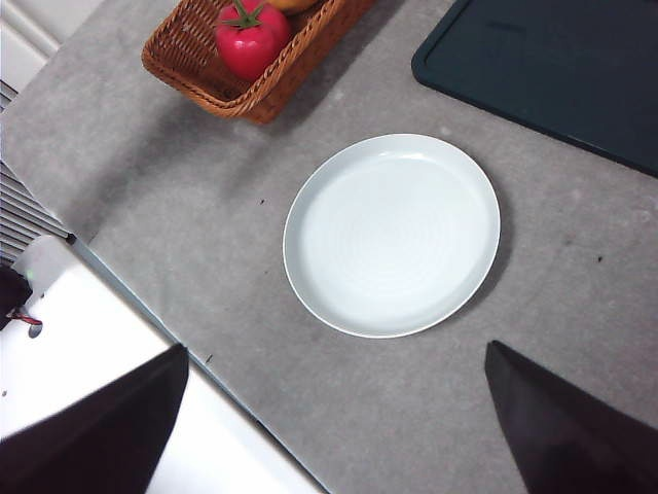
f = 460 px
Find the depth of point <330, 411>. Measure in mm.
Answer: 365 mm
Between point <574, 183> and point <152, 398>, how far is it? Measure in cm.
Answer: 35.8 cm
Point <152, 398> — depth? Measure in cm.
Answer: 10.2 cm
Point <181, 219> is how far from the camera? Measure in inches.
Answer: 19.3 in
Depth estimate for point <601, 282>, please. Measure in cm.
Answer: 33.4 cm
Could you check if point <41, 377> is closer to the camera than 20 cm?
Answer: No
